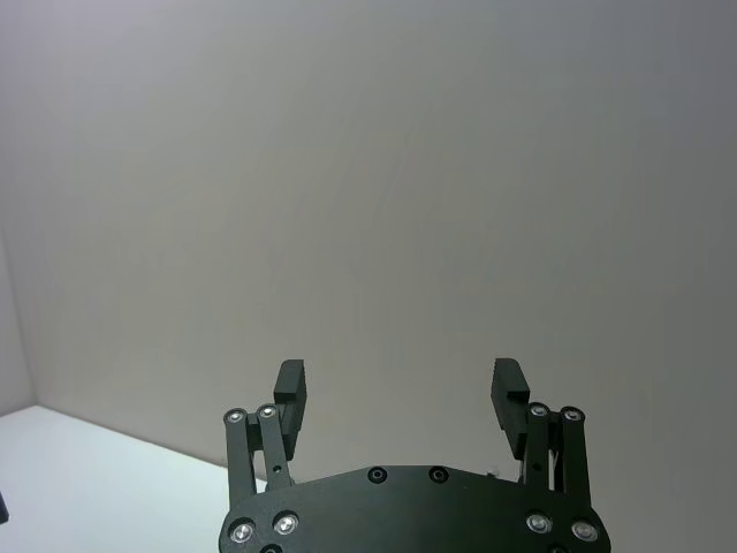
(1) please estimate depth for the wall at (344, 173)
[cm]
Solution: Approximately 35.0cm.
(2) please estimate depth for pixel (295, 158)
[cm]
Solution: Approximately 37.4cm.
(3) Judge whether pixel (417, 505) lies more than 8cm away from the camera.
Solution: Yes.
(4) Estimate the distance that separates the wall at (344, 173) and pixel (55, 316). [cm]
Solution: Approximately 57.0cm.
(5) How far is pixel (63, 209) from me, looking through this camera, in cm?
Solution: Approximately 60.2cm.
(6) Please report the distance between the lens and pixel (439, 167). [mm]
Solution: Approximately 307mm.
